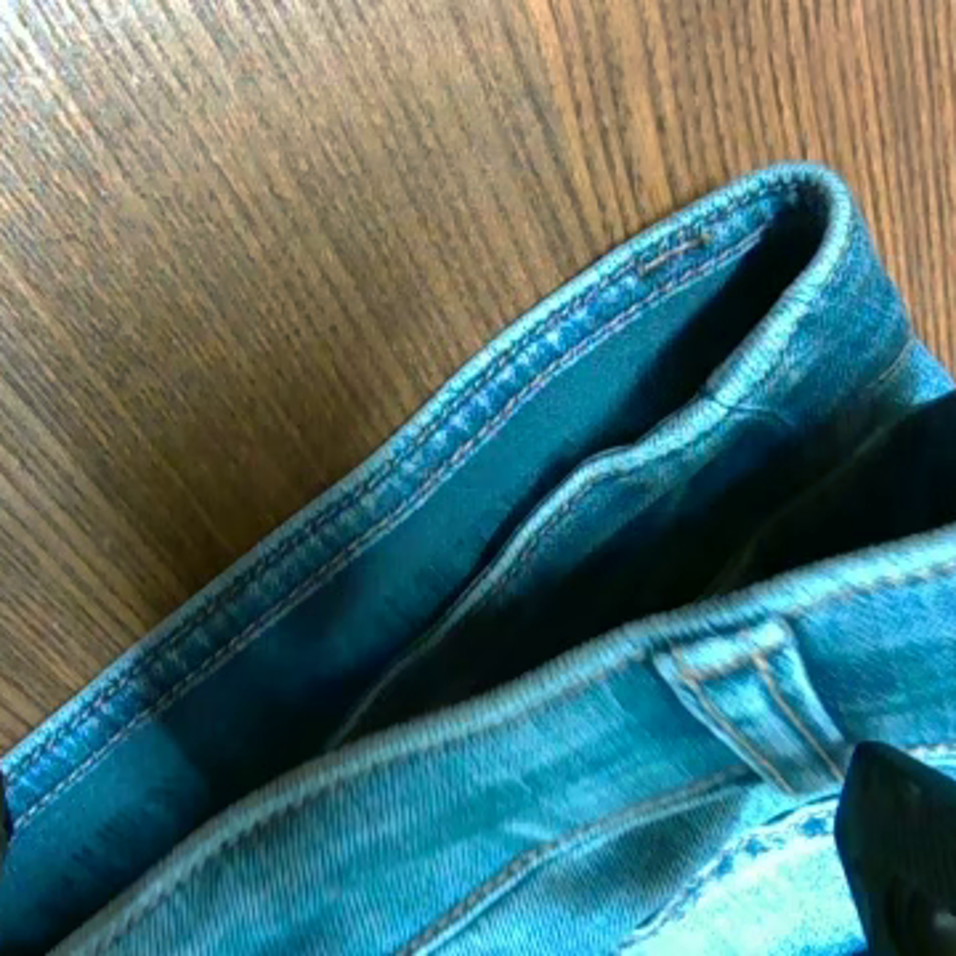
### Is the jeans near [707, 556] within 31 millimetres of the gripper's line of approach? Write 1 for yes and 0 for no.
0

